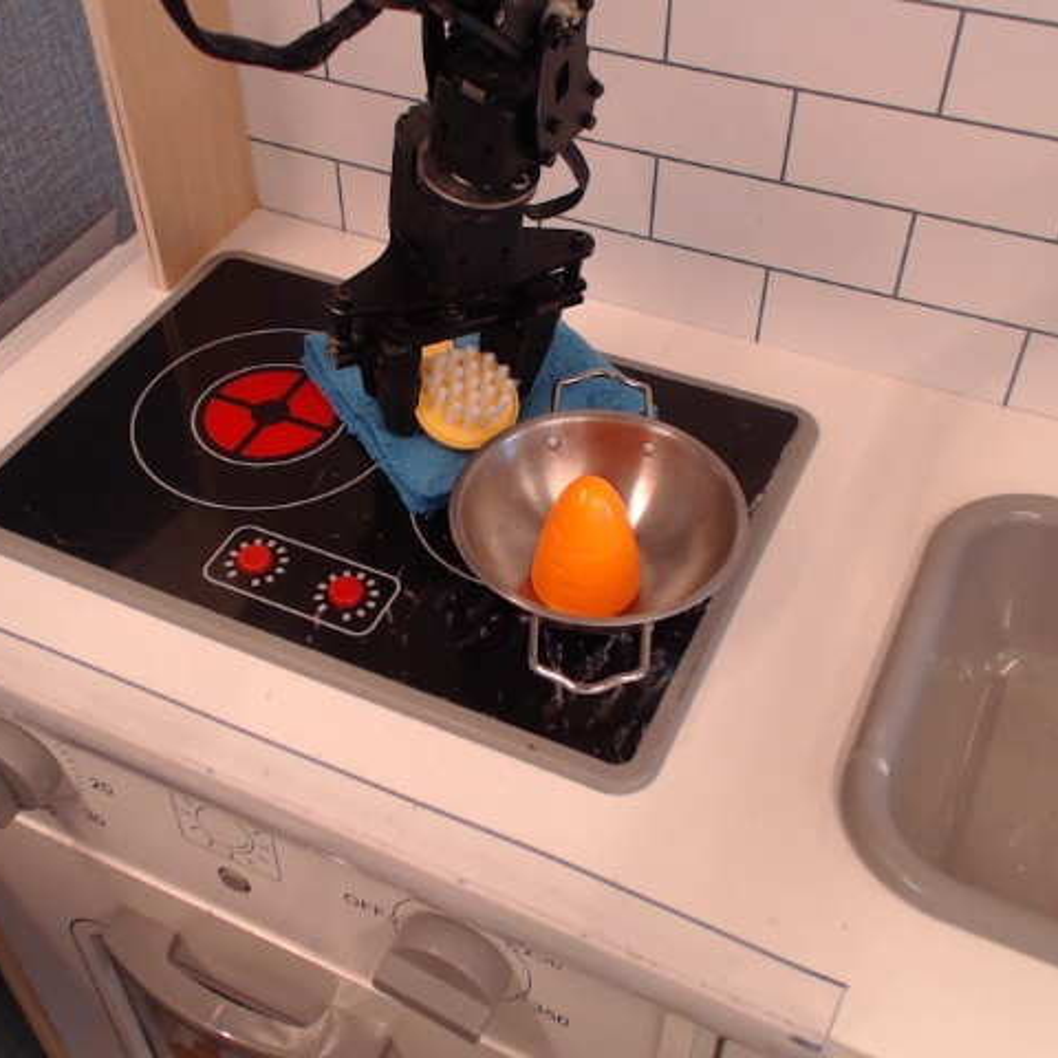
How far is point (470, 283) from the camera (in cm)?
45.8
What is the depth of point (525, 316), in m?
0.49
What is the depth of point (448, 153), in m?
0.42
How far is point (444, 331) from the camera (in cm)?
48.1
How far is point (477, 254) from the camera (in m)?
0.45
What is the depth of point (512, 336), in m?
0.51
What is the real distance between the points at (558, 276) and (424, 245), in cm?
5.6
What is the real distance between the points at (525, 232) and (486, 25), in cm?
13.8
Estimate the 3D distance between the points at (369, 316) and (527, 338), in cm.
6.5
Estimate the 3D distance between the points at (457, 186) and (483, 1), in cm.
7.8
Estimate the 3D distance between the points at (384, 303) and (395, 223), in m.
0.04
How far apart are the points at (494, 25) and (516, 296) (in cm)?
14.4
